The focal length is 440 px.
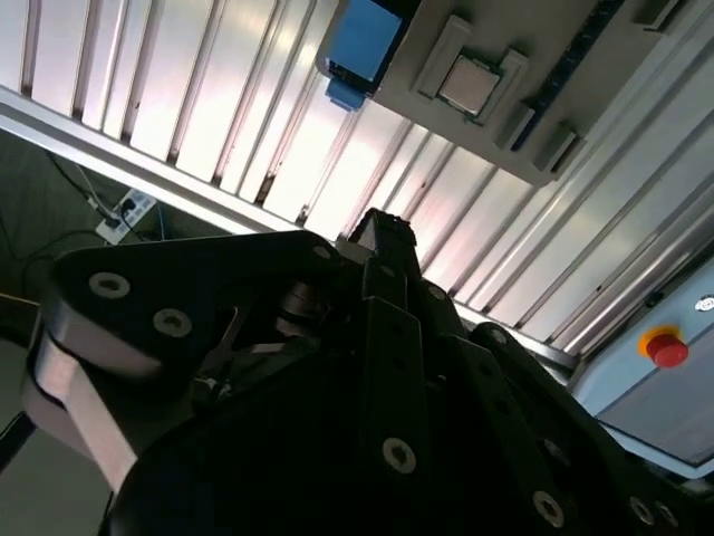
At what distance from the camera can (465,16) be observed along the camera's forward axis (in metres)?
0.30

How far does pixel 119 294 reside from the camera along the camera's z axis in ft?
0.24

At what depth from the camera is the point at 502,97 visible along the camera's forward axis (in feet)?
1.04

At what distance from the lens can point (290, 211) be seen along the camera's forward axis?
393 mm

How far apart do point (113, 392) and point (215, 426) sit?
0.059 feet

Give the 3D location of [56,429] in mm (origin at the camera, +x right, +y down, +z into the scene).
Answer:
(-56, 30, 81)

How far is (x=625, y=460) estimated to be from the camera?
9.0 cm

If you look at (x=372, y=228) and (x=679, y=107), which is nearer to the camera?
(x=372, y=228)

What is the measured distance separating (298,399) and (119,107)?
1.190 feet

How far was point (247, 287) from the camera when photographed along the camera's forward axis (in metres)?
0.09

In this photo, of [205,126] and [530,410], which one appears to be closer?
[530,410]

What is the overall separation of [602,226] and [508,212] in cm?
8.5

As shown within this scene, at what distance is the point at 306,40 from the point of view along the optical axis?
32.1 cm

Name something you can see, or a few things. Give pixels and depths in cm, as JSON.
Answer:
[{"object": "red stop button", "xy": [666, 350], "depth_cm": 37.9}]

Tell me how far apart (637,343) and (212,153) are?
0.41m

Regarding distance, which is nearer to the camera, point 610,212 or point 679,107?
point 679,107

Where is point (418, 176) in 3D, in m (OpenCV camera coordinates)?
(0.054, -0.074, 0.371)

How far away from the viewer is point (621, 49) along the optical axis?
306mm
